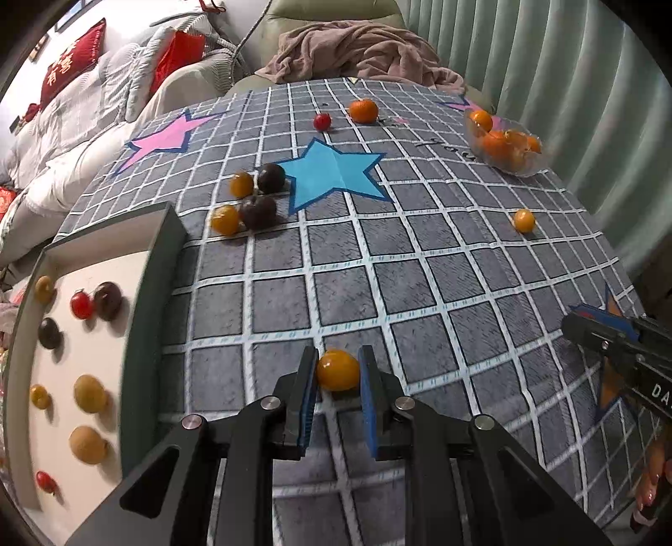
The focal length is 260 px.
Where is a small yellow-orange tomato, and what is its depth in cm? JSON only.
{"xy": [338, 370], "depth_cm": 11.2}
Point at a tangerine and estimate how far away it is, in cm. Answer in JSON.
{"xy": [364, 111], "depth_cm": 28.0}
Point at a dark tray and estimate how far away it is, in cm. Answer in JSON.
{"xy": [153, 269], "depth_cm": 13.9}
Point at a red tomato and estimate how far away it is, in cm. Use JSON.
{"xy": [322, 122], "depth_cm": 27.1}
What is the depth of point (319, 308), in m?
0.153
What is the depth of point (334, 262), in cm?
17.1
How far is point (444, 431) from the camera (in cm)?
6.9
